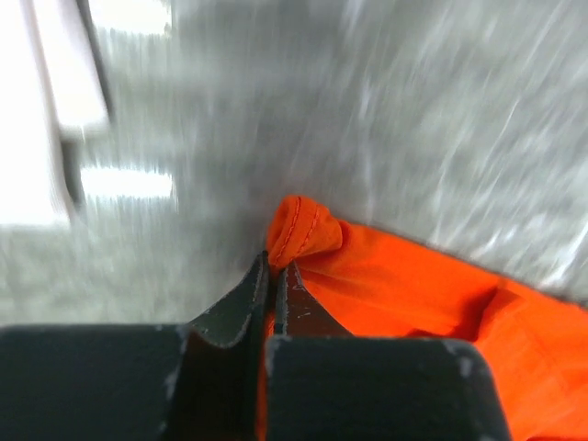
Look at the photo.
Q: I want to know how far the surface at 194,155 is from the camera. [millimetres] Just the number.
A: 129
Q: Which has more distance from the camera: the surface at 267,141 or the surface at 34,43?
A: surface at 267,141
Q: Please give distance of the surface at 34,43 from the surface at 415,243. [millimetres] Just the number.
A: 156
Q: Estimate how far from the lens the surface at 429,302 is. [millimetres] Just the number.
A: 178
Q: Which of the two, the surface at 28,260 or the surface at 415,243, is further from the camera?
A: surface at 415,243
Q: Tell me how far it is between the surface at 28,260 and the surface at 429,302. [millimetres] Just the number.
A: 176
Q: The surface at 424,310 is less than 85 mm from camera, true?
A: No
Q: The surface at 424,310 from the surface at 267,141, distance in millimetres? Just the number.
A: 115
